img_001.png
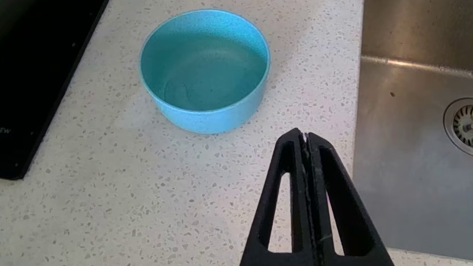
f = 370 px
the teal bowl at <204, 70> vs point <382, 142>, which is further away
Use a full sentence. Ranking the teal bowl at <204, 70> and point <382, 142> by depth, the farther comes out as point <382, 142>.
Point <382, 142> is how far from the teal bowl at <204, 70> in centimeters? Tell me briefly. Straight-line distance, the teal bowl at <204, 70> to point <382, 142>: 24.6 cm.
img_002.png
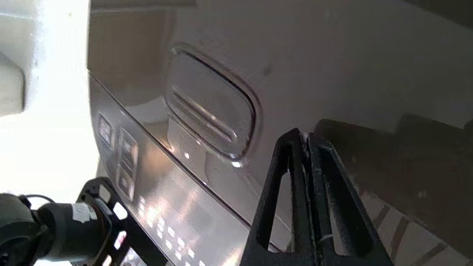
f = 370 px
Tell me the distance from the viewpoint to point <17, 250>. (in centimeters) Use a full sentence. The camera's distance to point <17, 250> comes out to 46.0 cm.
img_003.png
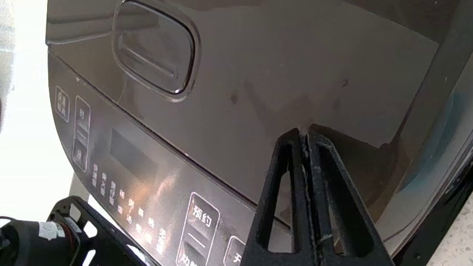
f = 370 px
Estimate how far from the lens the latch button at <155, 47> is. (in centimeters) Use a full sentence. The photo places the latch button at <155, 47> at a depth of 17.9 cm.
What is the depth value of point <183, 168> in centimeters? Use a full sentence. The camera's distance to point <183, 168> comes out to 17.1 cm.
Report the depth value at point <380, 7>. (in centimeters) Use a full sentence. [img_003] In camera coordinates, point <380, 7> has a depth of 10.7 cm.
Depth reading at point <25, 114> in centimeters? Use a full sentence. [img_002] The depth at point <25, 114> is 84.1 cm.
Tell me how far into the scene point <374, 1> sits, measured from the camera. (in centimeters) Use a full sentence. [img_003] The camera sees point <374, 1> at a depth of 10.8 cm.
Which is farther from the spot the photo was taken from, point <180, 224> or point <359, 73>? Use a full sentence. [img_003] Checking point <180, 224> against point <359, 73>, the farther from the camera turns out to be point <180, 224>.
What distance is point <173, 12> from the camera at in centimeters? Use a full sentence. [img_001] Point <173, 12> is at a depth of 40.8 cm.
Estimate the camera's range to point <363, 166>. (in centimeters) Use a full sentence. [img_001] Measured from the camera, point <363, 166> is 43.6 cm away.
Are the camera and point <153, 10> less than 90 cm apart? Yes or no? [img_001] yes
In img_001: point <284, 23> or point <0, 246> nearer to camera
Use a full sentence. Depth-wise, of point <284, 23> and point <0, 246>, the nearer is point <0, 246>.
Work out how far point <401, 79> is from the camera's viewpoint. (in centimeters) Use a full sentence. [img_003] Point <401, 79> has a depth from the camera of 10.4 cm.
